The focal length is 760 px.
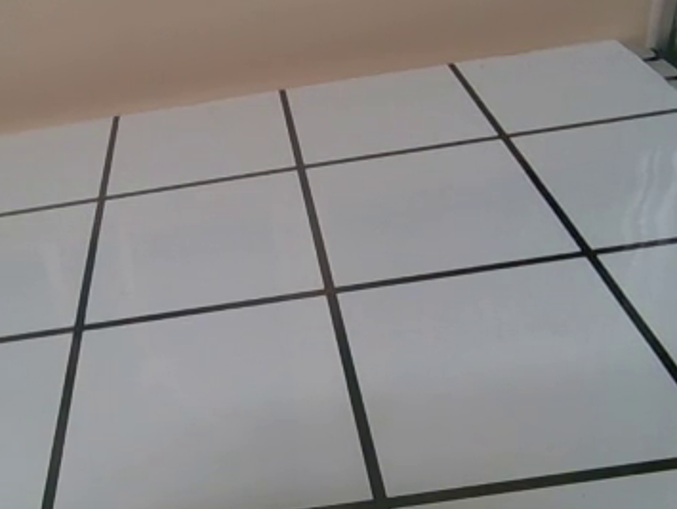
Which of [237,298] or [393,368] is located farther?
[237,298]

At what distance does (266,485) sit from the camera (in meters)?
0.22

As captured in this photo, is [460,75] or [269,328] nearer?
[269,328]

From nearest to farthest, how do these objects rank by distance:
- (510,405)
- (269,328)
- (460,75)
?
(510,405) < (269,328) < (460,75)

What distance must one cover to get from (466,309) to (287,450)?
0.09 metres

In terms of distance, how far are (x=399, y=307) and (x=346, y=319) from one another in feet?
0.07

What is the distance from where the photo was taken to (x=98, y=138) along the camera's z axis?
42.3 centimetres

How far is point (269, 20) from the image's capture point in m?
0.46

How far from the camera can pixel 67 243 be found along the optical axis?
33.7cm

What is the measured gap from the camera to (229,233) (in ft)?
1.09

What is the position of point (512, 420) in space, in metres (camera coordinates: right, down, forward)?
(0.052, 0.051, 0.236)

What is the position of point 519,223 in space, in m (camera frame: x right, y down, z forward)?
(0.073, -0.012, 0.322)

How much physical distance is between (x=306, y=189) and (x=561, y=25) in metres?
0.23

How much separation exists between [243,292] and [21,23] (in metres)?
0.26

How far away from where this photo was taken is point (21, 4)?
17.00 inches

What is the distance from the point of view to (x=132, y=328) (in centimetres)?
28.3

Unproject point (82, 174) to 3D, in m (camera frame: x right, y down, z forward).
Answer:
(-0.136, -0.043, 0.390)

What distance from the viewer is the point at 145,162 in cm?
39.4

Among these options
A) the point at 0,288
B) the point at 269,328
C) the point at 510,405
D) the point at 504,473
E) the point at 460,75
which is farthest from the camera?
the point at 460,75

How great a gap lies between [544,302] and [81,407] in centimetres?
16.9

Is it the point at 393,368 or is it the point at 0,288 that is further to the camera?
the point at 0,288

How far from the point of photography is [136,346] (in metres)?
0.27

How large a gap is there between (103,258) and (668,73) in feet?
1.11
